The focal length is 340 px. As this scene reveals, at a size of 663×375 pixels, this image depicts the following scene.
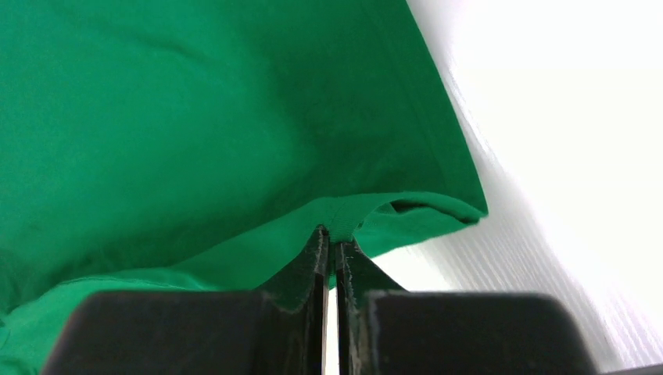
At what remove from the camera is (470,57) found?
17.5 centimetres

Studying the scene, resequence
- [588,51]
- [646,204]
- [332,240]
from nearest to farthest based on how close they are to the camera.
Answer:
[332,240] → [588,51] → [646,204]

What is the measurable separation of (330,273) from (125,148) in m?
0.214

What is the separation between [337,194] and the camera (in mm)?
223

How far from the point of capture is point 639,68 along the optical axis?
6.40 inches

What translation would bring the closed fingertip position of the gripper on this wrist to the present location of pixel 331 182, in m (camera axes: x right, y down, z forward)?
(-0.001, -0.024, 0.072)

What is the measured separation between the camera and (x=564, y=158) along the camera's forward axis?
0.617 feet

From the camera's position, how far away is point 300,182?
22.7 cm

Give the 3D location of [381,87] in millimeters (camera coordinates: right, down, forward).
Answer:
(26, -58, 189)

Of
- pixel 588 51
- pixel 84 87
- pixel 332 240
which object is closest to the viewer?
pixel 332 240

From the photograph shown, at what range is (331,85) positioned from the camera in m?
0.196

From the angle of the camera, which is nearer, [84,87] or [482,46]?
[482,46]

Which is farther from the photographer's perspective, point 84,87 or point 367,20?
point 84,87

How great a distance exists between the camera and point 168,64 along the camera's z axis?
207mm

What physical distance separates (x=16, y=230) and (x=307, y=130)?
29.5cm

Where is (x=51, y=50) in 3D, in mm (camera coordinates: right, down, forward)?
(-184, -92, 217)

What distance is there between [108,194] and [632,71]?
349 millimetres

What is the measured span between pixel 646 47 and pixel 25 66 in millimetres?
361

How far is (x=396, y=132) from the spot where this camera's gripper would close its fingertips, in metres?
0.082

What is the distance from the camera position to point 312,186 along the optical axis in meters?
0.226

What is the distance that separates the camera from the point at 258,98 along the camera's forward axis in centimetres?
20.9

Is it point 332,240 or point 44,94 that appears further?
point 44,94

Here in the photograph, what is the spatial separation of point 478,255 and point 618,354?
0.427ft

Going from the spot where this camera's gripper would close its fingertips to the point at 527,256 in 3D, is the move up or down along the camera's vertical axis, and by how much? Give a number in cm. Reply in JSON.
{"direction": "down", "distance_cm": 2.4}

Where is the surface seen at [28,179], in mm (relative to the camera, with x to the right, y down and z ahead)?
(-250, -10, 273)

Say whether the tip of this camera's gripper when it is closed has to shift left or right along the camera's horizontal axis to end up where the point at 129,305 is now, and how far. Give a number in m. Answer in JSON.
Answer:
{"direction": "left", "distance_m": 0.020}

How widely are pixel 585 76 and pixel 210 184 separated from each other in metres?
0.236
